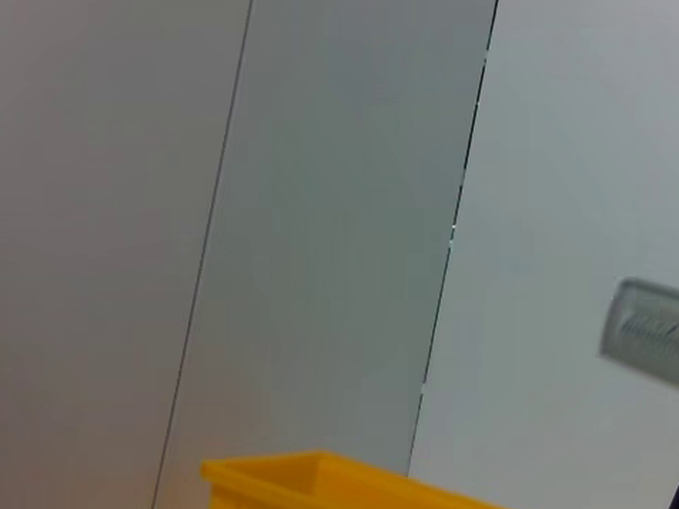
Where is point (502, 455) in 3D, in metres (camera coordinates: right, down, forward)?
(0.171, 0.211, 0.903)

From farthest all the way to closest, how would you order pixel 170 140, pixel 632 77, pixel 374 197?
pixel 632 77 > pixel 374 197 > pixel 170 140

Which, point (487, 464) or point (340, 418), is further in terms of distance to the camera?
point (487, 464)

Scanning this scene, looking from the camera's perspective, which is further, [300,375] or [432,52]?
[432,52]

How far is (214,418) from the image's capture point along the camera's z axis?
64.6 cm

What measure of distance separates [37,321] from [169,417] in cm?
13.8

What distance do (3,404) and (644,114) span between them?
67.2 cm

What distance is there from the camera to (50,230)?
0.499m

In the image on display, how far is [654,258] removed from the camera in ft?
2.825

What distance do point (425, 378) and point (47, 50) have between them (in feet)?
1.919

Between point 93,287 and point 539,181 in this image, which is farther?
point 539,181

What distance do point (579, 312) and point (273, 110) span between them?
0.411 metres

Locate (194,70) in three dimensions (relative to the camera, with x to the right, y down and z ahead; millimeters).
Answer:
(-95, -121, 580)

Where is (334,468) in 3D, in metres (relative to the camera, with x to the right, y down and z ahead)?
(-0.004, 0.162, 0.655)

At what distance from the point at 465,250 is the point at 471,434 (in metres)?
0.199

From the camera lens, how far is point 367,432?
2.796 ft

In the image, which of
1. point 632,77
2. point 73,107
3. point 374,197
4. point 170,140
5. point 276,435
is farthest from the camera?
point 632,77

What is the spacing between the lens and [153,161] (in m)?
0.559

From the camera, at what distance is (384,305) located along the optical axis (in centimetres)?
84.6

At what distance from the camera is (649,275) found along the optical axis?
0.861 metres

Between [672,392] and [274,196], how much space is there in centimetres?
44.5

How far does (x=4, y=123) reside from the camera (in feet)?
1.529

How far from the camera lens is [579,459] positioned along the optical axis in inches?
34.20
